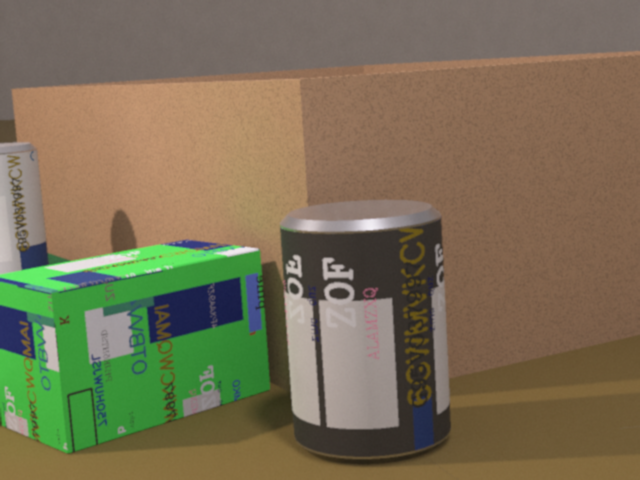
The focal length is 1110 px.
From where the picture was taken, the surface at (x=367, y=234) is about forty-eight centimetres away.
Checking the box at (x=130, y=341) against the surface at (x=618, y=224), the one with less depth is the box at (x=130, y=341).
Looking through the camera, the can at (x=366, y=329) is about forty-eight centimetres away.
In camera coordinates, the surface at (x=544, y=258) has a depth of sixty-four centimetres.
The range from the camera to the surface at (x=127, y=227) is eighty-two centimetres.
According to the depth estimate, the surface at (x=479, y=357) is sixty-three centimetres from the camera.
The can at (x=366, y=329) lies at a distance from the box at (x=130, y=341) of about thirteen centimetres.
